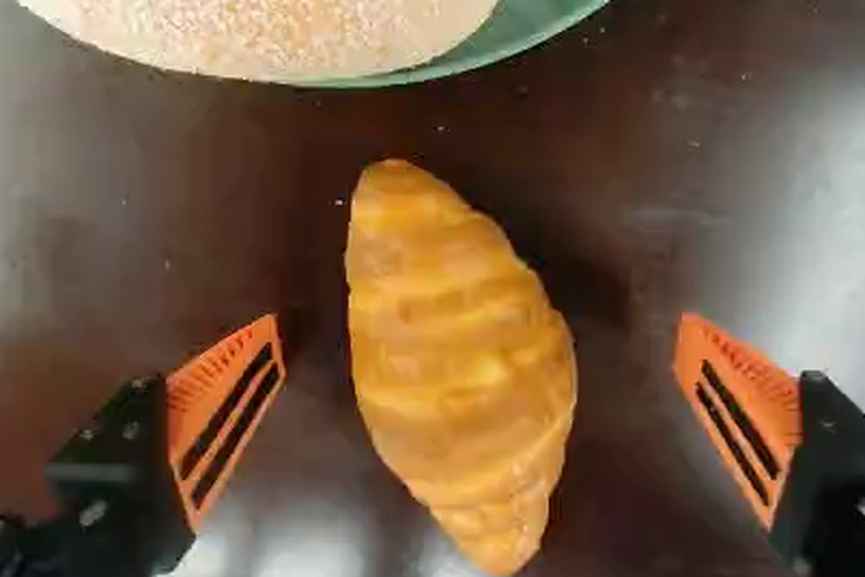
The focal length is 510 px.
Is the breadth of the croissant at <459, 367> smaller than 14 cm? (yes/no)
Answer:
yes
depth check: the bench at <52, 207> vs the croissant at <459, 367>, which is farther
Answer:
the bench
